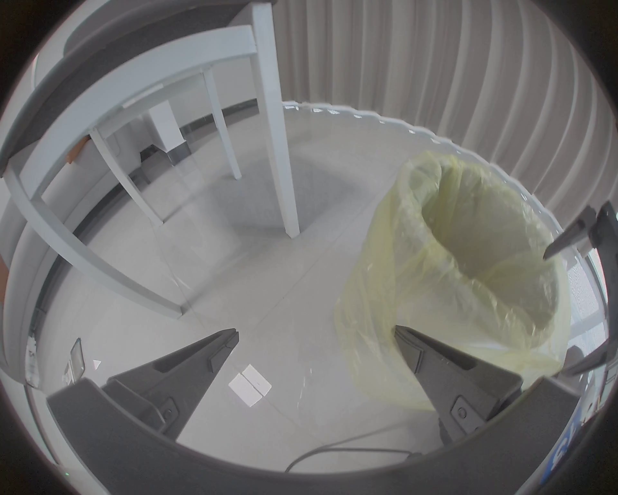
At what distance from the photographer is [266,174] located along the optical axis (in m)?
0.594

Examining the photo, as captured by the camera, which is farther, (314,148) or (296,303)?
(314,148)

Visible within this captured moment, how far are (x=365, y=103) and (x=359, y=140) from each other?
662mm

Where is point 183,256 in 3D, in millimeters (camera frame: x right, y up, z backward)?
(-356, -22, -409)

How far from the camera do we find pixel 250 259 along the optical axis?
38.9cm

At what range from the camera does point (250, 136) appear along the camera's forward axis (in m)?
0.879

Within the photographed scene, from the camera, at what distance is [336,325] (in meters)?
0.297

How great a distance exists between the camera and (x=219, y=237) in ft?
1.426

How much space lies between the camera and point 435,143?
0.786 meters

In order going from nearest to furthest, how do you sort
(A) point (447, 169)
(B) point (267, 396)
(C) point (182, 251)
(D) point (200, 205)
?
(A) point (447, 169)
(B) point (267, 396)
(C) point (182, 251)
(D) point (200, 205)

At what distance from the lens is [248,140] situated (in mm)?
843

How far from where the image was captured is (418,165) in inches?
5.85

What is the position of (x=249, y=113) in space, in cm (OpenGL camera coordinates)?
(-57.8, 133.1, -132.1)

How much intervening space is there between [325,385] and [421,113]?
58.95 inches

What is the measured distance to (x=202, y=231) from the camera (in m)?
0.454

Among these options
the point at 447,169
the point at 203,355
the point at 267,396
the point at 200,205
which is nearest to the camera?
the point at 203,355

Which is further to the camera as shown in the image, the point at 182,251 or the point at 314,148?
the point at 314,148

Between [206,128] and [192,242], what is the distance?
148.9 centimetres

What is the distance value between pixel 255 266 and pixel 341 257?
20.0cm

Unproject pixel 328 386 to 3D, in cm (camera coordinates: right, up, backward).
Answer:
(3.5, -23.7, -23.6)

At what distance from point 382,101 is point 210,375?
5.060 feet

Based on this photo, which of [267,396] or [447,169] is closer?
[447,169]

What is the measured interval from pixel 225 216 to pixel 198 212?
12.8 centimetres
